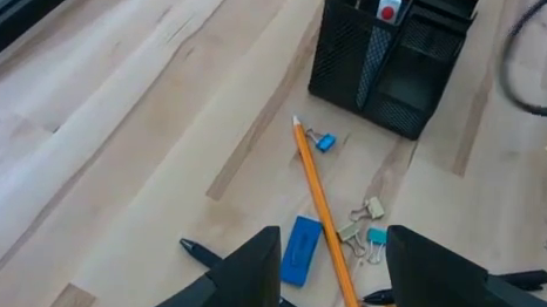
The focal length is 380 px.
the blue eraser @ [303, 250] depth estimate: 26.5 centimetres
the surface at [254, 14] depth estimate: 39.1 centimetres
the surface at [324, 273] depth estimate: 26.2 centimetres
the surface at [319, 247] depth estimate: 27.2 centimetres
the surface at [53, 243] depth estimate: 27.1 centimetres
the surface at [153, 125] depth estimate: 32.2 centimetres
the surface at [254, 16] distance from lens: 38.9 centimetres
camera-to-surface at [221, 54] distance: 36.4 centimetres
